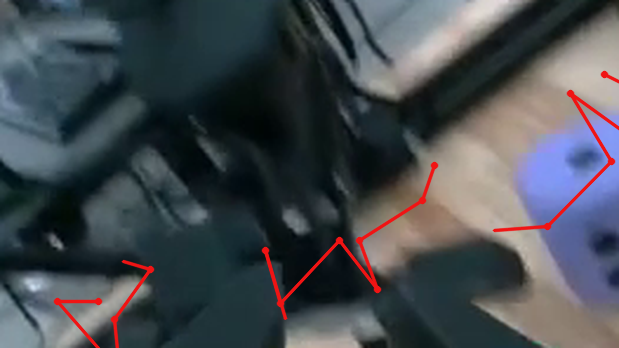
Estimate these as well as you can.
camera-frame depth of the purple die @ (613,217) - 16 inches
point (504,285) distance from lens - 11 inches
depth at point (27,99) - 49 inches
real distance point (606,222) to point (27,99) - 42 inches
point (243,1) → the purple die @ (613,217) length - 10 inches
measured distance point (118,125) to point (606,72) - 24 inches
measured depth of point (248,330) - 3 inches
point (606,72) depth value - 24 inches
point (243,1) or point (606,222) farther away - Point (606,222)
